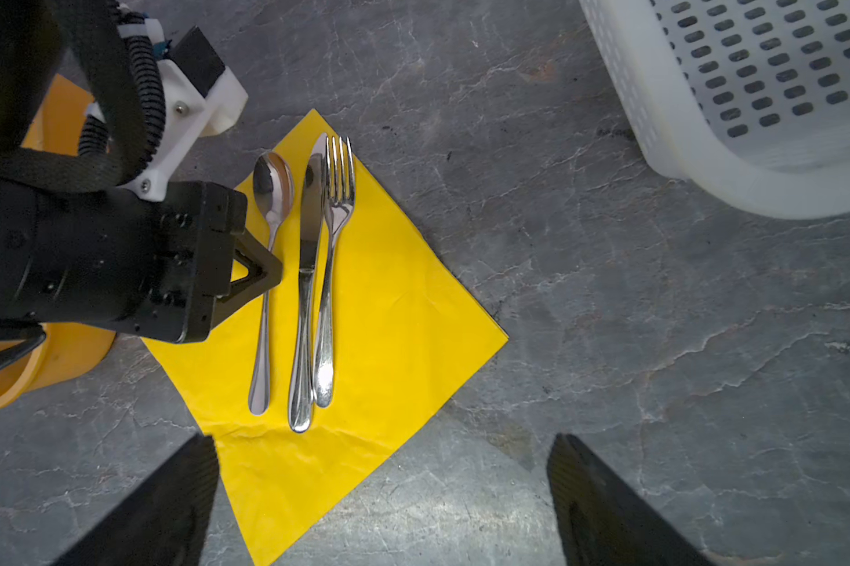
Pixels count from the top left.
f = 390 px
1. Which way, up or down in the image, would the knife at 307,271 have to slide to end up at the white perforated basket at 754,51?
up
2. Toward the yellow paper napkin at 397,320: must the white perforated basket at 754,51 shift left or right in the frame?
left
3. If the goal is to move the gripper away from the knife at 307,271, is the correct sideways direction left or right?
right
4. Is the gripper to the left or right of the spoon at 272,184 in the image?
right
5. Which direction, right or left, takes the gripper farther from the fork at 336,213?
right
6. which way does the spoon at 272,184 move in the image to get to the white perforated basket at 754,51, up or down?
up
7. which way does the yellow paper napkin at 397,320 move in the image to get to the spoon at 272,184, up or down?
up
